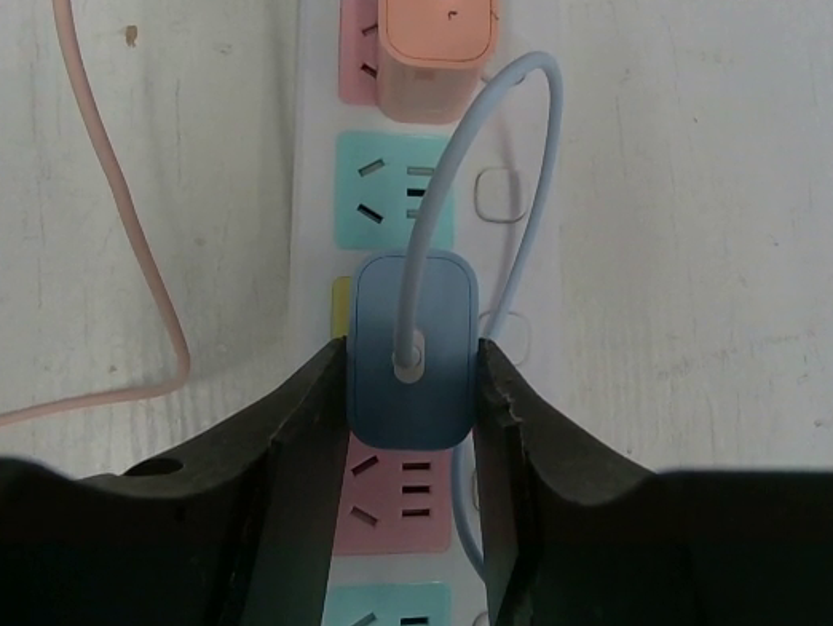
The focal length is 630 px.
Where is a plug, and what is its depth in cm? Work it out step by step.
Location: (436, 40)
Edge pixels: (378, 7), (496, 9)
Size in the image = sqrt((496 - 378)^2 + (9 - 7)^2) = 118 px
Actual size ≈ 2.6 cm
Depth = focal length * actual size / size in the image = 630 * 2.6 / 118 = 13.9 cm
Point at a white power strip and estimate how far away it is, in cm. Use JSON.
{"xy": [508, 147], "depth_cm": 19.0}
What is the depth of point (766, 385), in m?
0.22
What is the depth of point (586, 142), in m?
0.22
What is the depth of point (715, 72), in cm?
22.6
